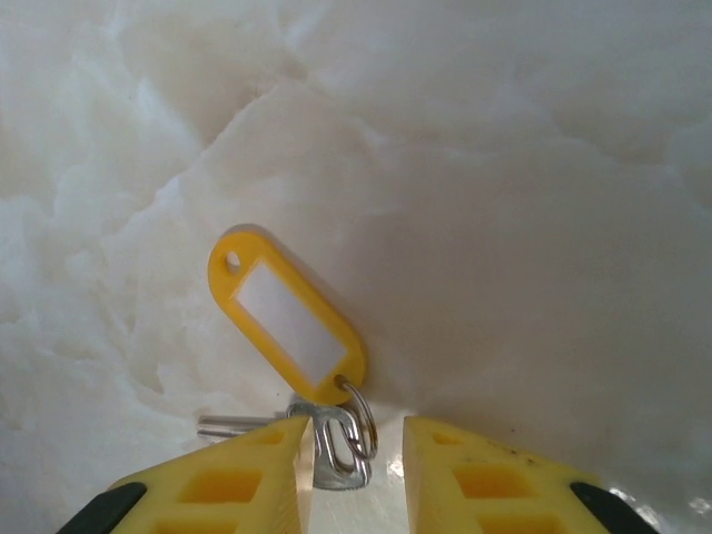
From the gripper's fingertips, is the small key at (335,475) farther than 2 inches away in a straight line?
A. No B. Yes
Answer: A. No
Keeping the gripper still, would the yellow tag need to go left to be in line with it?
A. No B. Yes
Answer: A. No
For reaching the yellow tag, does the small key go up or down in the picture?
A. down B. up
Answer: B. up
